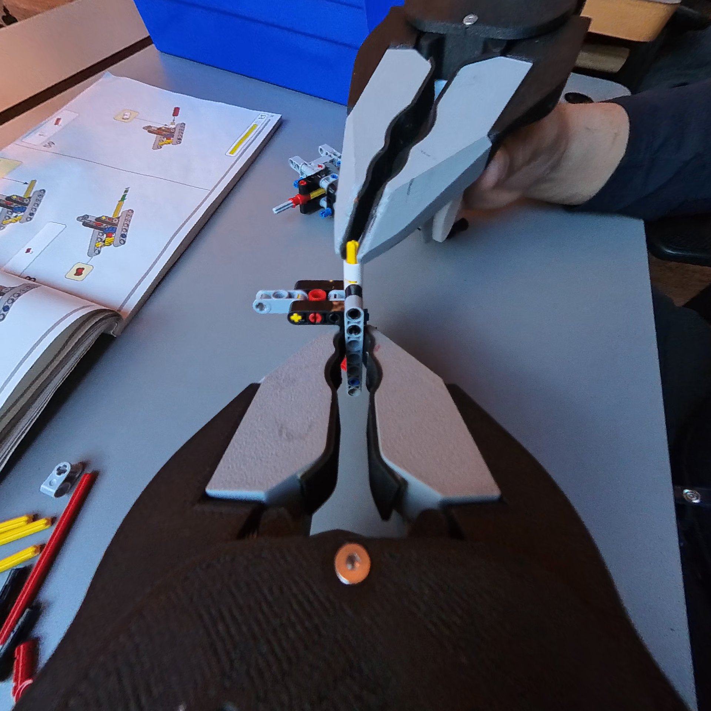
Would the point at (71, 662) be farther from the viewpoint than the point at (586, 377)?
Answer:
No.
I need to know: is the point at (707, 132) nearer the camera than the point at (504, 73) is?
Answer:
No.
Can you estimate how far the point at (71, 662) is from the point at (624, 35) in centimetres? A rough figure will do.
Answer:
65 centimeters.
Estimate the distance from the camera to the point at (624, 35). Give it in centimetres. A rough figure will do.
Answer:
36 centimeters.
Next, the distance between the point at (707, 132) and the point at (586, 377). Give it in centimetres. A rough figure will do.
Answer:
20 centimeters.
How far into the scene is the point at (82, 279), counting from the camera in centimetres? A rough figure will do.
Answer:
20 centimeters.
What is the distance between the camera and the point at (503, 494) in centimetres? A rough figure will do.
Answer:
6 centimeters.
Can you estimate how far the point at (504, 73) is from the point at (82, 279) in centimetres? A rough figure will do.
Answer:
26 centimeters.
